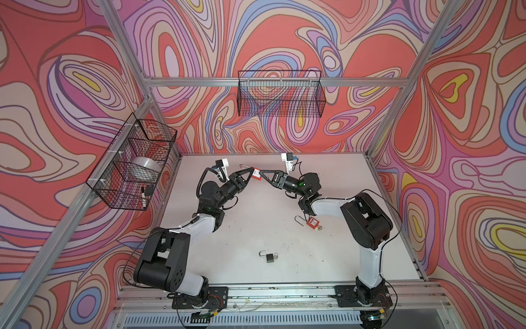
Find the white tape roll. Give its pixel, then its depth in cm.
(141, 167), 70.3 cm
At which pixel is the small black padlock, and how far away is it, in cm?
(270, 258), 83.1 cm
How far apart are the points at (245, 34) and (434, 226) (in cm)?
107.8
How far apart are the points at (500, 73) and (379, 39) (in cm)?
41.2
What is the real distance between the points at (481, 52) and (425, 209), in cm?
56.7
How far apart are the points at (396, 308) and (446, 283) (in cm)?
24.0
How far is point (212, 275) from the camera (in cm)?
83.0
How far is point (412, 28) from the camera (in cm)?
80.0
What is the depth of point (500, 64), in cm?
58.1
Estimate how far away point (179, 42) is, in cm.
82.2
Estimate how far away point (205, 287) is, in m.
0.657
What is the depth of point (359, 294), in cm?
67.2
